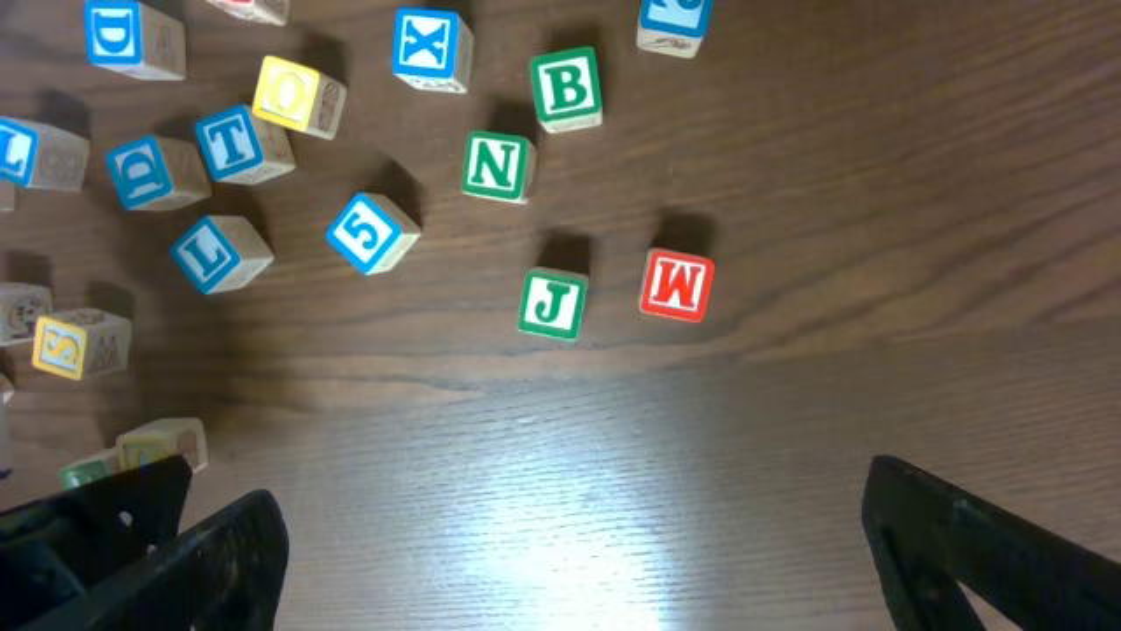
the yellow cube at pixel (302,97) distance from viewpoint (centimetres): 27.4
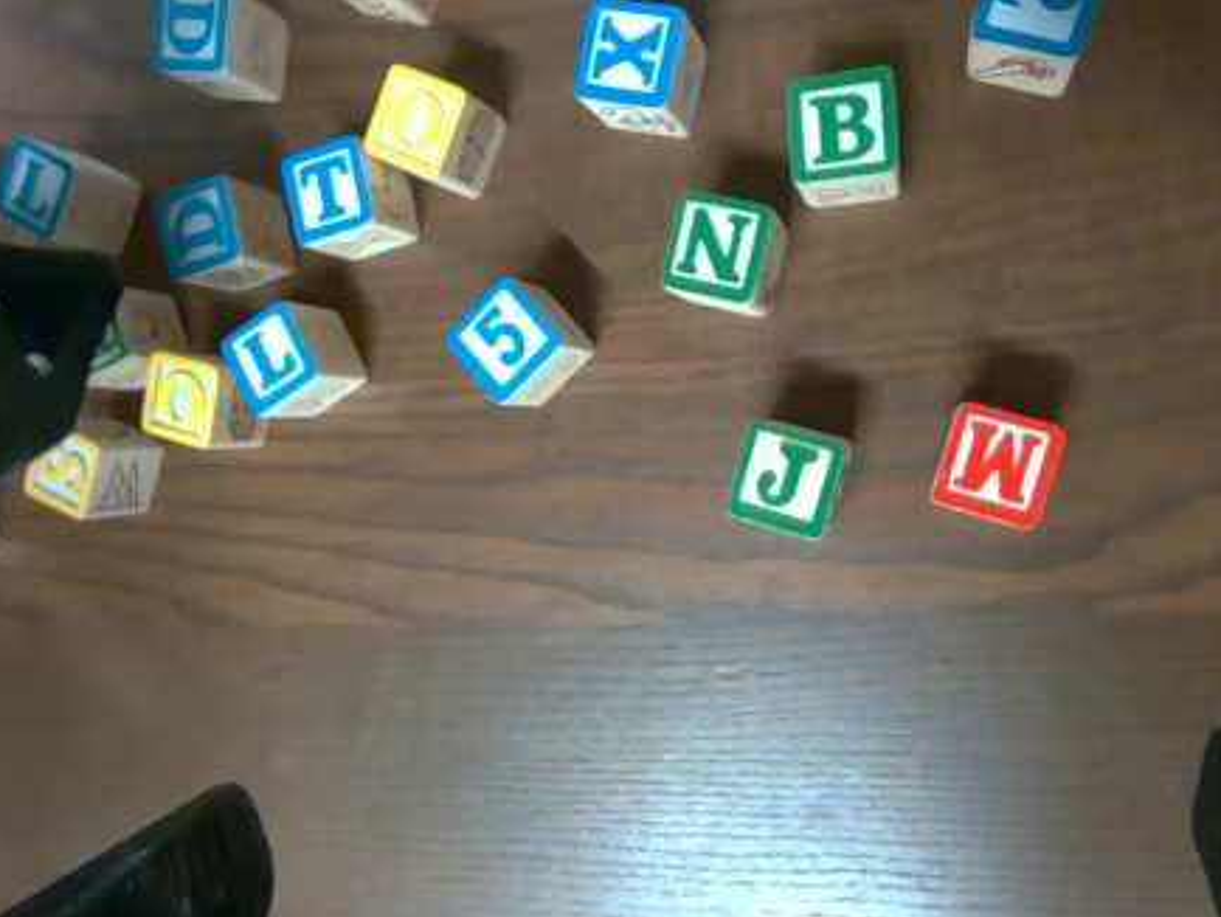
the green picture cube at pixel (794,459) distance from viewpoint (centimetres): 26.9
